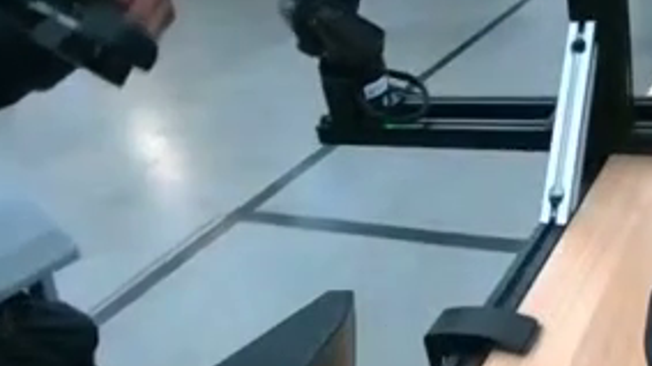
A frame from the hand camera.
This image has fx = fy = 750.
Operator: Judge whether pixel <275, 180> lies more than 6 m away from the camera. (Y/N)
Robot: N.
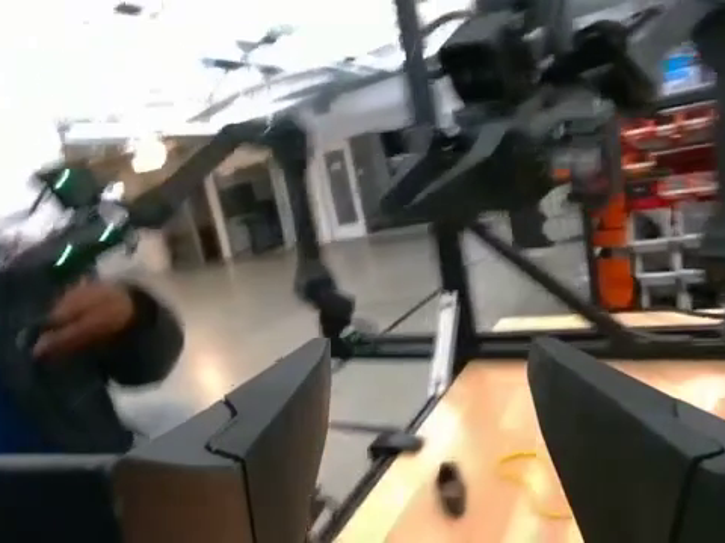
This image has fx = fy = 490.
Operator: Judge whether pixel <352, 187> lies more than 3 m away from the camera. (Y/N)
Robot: Y.
